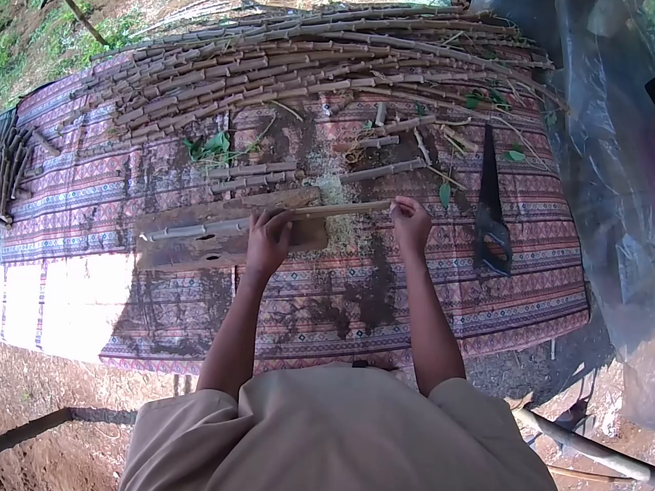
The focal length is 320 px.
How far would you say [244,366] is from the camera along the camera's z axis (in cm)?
43.0

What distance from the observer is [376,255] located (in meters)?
0.644

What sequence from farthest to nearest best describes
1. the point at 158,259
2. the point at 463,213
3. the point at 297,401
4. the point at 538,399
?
the point at 538,399 > the point at 463,213 > the point at 158,259 > the point at 297,401

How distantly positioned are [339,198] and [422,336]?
330 millimetres

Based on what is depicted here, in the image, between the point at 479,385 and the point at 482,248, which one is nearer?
the point at 482,248

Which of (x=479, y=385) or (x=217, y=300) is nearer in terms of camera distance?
(x=217, y=300)

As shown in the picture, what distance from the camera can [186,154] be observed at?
0.645 meters

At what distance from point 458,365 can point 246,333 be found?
1.053ft

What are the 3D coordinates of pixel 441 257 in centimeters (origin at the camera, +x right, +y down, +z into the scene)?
(24.7, 2.6, 65.0)

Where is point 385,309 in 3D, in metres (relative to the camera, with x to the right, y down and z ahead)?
(0.118, 0.132, 0.629)

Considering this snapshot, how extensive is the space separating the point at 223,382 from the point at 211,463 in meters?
0.184

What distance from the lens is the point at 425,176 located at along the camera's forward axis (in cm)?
66.3

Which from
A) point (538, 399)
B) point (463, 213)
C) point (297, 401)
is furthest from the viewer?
point (538, 399)

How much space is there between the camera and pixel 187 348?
595mm

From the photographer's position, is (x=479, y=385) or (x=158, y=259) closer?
(x=158, y=259)

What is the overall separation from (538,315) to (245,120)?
2.769ft

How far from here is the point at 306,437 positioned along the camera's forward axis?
260 mm

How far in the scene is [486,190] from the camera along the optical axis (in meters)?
0.658

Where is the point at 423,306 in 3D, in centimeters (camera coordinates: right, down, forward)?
(15.2, 9.7, 47.6)

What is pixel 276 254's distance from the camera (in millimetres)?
542

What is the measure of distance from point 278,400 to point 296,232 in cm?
35.7

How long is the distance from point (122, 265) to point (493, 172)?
0.904 meters

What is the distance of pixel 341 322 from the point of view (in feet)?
2.037
